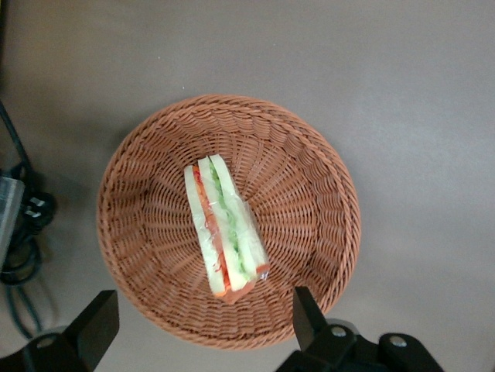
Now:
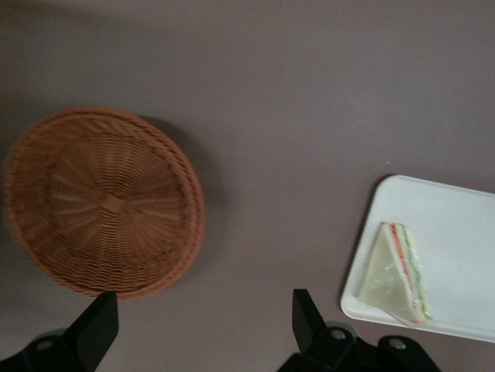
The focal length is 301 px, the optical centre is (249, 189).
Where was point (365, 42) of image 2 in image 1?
out of view
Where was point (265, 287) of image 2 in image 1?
hidden
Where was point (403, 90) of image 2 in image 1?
out of view
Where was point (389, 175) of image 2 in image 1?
out of view
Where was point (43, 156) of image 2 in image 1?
[158, 152]
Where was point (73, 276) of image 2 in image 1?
[165, 307]
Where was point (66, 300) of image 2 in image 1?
[142, 330]
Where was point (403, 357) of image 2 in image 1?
on the gripper
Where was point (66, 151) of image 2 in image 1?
[184, 149]
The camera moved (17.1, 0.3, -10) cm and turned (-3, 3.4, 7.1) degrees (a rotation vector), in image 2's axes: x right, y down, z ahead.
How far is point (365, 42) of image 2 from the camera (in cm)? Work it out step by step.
In image 1: out of view, so can't triangulate
Depth by eye: about 42.2 cm
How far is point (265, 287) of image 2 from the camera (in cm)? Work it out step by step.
In image 1: hidden, so can't triangulate
Depth by eye: about 52.3 cm
